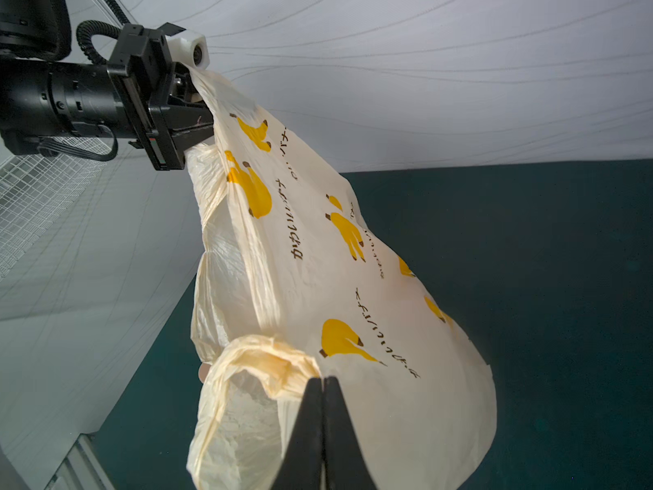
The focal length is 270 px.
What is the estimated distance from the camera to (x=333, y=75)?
1.688 ft

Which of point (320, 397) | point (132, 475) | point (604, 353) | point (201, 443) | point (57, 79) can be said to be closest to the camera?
point (320, 397)

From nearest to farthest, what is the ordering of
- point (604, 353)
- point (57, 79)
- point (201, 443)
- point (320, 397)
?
point (320, 397)
point (201, 443)
point (57, 79)
point (604, 353)

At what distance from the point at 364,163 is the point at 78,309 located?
0.702 meters

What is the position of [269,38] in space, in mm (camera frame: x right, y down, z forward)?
(-106, -359, 494)

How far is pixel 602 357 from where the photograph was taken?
0.323 metres

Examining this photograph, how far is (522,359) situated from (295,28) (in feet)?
1.906

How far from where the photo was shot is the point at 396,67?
1.505 feet

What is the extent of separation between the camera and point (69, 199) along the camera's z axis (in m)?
0.531

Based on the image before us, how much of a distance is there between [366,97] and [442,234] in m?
0.284

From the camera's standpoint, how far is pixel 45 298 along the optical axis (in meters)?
0.522

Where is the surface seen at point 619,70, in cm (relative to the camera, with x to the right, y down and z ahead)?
(38.0, -21.3, 35.9)

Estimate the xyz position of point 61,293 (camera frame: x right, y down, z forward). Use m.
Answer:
(-0.537, 0.091, 0.541)

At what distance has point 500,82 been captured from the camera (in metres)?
0.421

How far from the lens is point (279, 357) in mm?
115

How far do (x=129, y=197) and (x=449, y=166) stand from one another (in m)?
0.718

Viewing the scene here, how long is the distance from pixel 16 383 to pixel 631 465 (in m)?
0.897

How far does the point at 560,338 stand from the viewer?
0.348 m

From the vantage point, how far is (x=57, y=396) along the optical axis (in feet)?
1.808

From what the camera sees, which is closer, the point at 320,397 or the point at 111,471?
the point at 320,397

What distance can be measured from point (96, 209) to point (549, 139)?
87.9 centimetres

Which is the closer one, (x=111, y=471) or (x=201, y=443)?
(x=201, y=443)

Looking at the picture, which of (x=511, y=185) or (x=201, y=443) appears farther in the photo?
(x=511, y=185)
